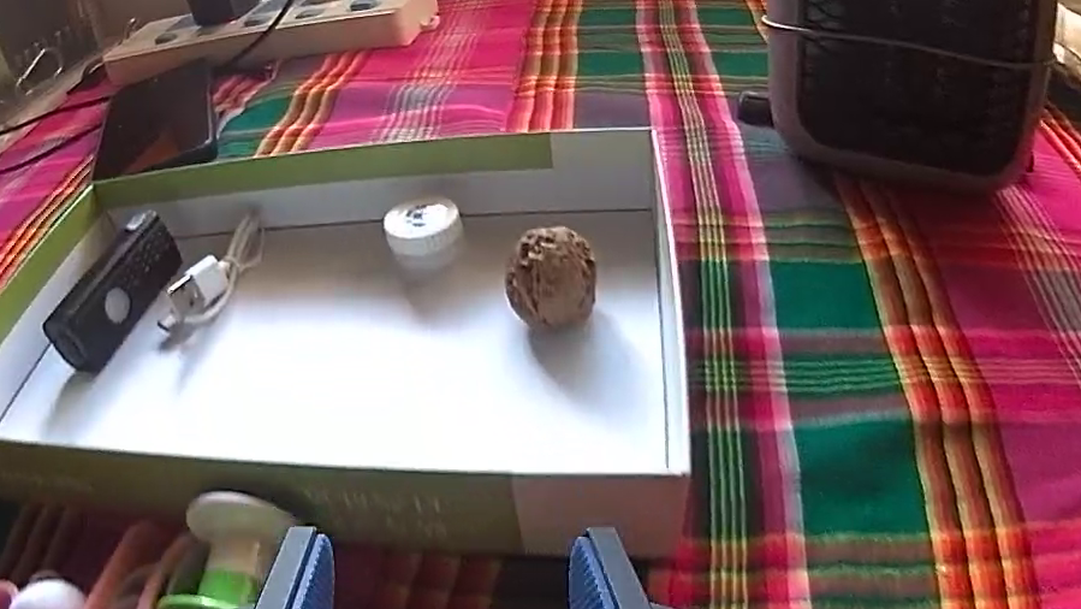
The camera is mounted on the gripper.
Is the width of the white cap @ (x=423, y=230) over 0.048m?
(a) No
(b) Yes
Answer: a
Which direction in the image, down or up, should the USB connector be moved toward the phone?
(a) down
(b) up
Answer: b
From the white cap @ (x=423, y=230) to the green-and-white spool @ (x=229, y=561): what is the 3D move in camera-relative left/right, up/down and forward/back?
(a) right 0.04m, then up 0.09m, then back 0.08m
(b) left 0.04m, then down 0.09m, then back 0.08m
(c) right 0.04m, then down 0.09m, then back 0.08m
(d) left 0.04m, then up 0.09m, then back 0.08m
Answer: b
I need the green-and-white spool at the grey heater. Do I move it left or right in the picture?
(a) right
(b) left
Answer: a
